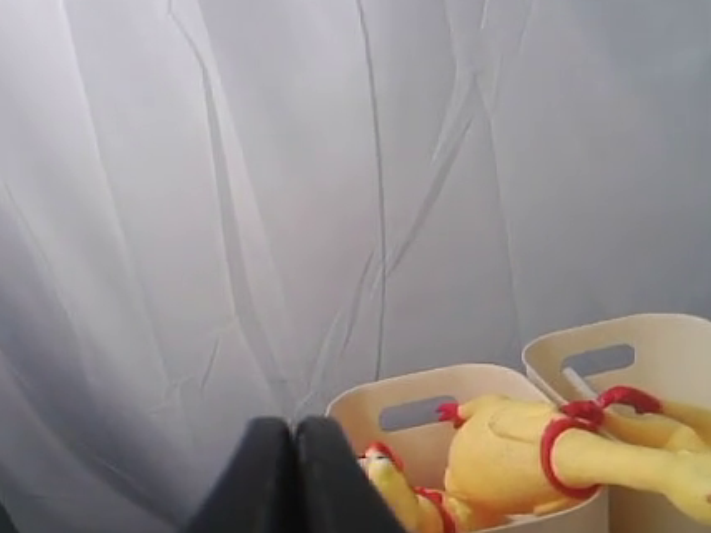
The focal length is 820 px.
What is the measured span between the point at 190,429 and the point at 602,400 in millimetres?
525

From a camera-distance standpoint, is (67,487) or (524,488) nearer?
(524,488)

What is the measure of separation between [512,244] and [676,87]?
235mm

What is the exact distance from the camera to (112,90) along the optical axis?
2.683 ft

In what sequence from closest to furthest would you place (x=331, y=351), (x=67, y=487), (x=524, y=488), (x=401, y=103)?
(x=524, y=488)
(x=401, y=103)
(x=331, y=351)
(x=67, y=487)

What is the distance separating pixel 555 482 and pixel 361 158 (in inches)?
16.72

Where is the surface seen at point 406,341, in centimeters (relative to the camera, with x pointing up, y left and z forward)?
(-8.6, -5.7, 94.5)

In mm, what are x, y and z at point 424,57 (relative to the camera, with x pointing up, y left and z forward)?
(216, -71, 853)

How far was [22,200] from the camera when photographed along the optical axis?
844mm

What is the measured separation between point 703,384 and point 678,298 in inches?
8.05

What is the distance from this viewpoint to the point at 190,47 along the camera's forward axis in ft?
2.674

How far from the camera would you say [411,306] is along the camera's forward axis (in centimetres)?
93.3

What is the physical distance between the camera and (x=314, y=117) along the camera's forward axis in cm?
85.4

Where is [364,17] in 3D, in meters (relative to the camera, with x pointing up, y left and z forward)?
(0.253, -0.009, 0.832)

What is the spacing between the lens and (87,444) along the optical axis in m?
0.990

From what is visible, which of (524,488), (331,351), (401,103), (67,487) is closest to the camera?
(524,488)

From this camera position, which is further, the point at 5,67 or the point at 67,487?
the point at 67,487

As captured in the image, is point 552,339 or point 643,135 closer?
point 552,339

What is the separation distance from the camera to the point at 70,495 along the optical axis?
1044 millimetres

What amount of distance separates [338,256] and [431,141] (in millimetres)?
159

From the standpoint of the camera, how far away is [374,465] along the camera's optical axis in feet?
1.524

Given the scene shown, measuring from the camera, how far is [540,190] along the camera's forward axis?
91.4cm

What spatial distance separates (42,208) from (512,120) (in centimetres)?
50.9
